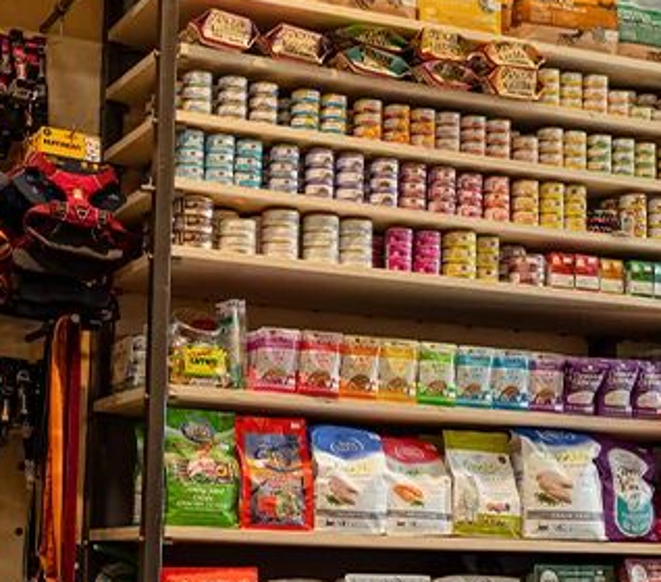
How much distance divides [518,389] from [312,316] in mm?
730

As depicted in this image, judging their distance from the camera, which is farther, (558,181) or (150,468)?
(558,181)

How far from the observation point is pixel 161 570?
160 inches

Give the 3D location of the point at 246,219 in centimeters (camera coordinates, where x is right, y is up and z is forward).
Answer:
(-24, 20, 445)

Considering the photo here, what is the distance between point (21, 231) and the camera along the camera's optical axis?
14.3ft

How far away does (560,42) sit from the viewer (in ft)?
16.4

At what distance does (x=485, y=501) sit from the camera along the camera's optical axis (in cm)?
456

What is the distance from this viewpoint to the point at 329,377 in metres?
4.45

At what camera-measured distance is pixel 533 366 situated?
4774mm

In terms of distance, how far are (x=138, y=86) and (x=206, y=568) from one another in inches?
56.1

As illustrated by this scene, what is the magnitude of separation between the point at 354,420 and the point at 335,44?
114 centimetres

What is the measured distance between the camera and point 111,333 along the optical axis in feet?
15.3

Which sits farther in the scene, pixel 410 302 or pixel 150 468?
pixel 410 302

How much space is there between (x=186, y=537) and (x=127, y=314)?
906mm

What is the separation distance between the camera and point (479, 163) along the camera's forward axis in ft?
15.4

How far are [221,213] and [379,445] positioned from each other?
0.81 m

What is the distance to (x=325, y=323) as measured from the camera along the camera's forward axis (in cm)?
503

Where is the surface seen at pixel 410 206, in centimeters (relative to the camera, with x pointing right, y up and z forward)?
(24, 25, 462)

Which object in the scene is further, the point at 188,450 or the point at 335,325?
the point at 335,325

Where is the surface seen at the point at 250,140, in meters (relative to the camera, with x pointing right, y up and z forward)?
(-0.23, 0.43, 4.46)

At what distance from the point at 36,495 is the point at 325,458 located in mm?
846
